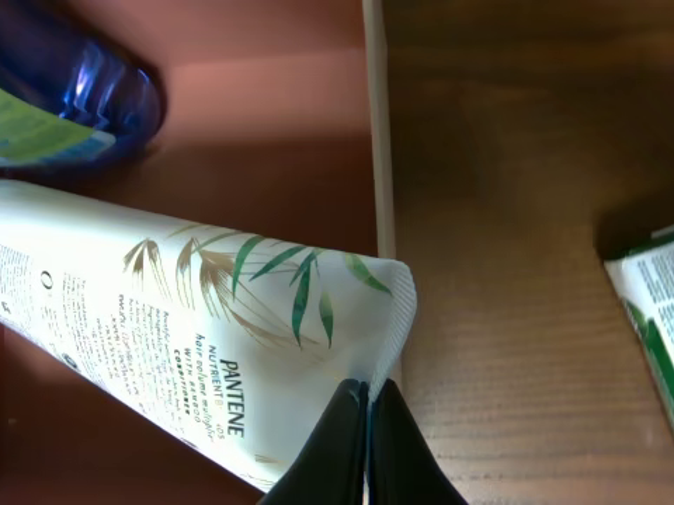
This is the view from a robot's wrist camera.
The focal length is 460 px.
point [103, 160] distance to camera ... 21 cm
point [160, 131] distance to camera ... 22 cm
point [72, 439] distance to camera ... 21 cm
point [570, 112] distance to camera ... 19 cm
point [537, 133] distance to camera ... 19 cm
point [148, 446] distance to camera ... 21 cm
